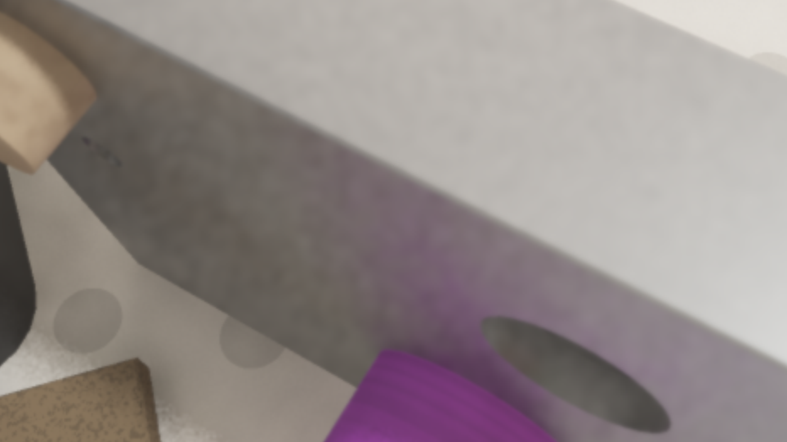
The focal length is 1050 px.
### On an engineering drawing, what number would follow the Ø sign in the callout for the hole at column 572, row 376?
30 millimetres

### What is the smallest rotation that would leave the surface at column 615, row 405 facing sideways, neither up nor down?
64°

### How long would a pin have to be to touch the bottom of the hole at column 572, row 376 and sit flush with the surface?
8 millimetres

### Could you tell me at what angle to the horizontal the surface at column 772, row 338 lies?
0°

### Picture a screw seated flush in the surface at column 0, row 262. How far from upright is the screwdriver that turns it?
90°

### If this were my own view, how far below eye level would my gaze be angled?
65°

